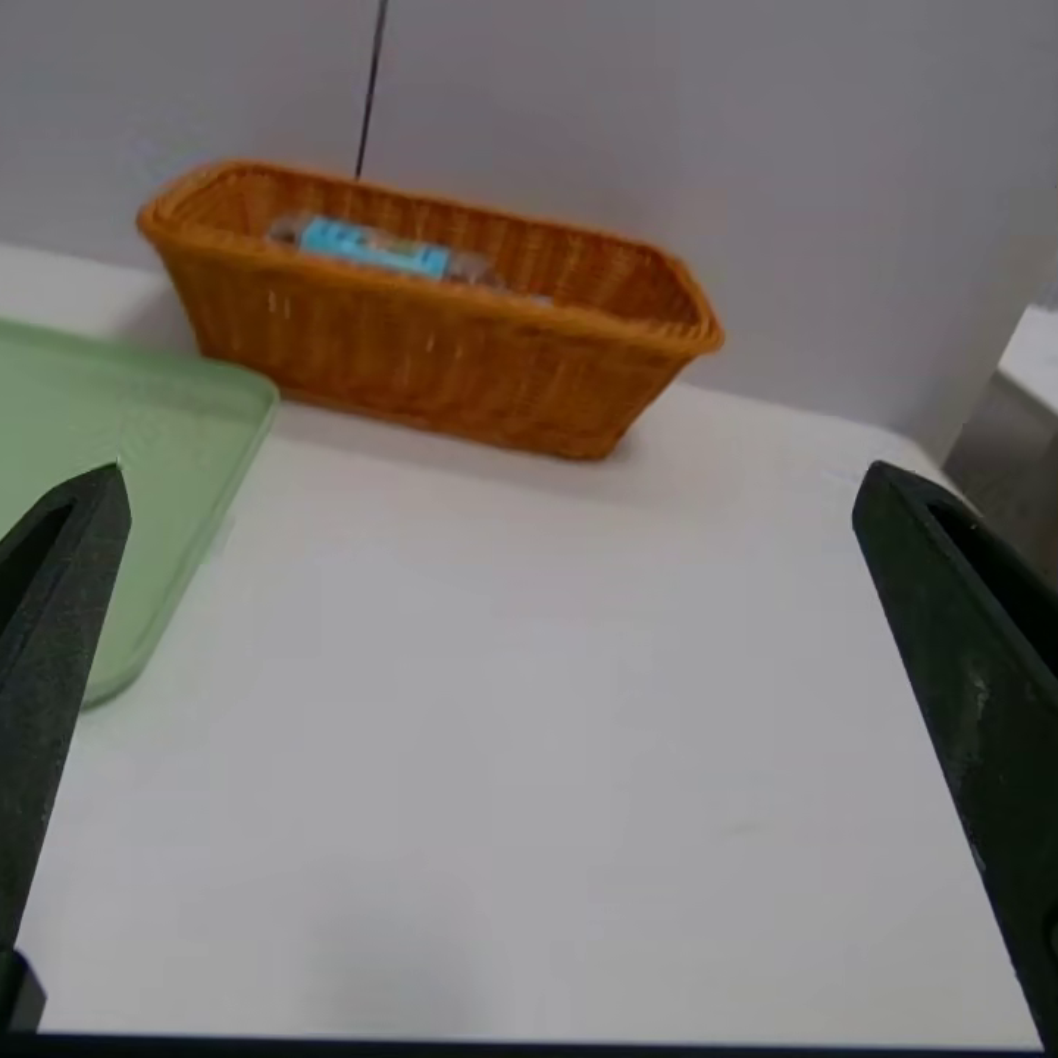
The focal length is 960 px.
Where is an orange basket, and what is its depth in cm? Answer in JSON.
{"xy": [525, 365], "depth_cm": 46.5}
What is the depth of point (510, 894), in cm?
26.2
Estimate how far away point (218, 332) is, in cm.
48.9
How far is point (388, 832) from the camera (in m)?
0.27
